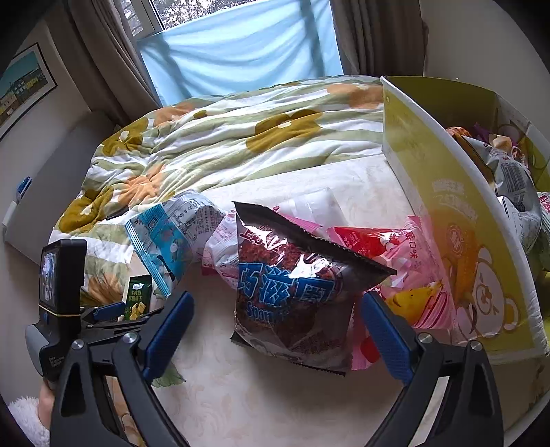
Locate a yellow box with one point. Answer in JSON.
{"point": [457, 220]}
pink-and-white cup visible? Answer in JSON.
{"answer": false}
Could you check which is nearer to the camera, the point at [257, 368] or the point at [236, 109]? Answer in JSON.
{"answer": "point at [257, 368]"}
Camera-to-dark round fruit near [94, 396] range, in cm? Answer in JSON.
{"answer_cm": null}
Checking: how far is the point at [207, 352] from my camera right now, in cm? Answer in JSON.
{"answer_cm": 18.5}
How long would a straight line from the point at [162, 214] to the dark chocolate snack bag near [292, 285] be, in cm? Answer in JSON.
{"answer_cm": 16.5}
